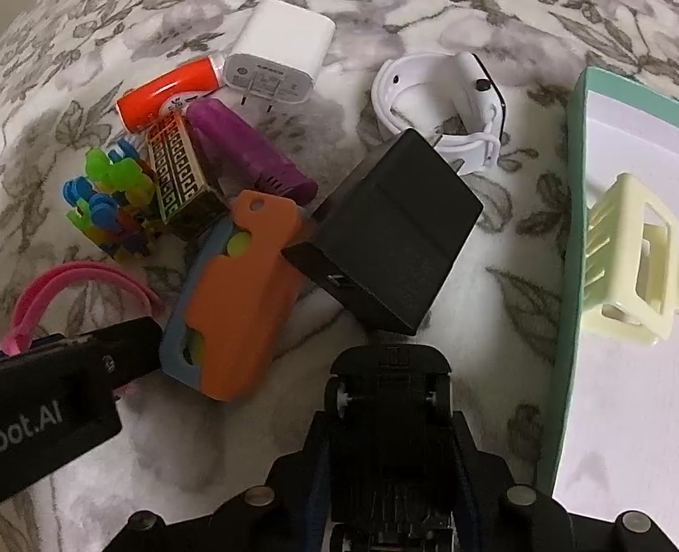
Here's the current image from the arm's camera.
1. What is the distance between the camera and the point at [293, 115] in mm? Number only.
168
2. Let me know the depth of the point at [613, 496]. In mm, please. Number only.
96
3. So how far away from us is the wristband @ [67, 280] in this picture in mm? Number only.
124
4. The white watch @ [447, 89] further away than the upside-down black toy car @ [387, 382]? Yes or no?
yes
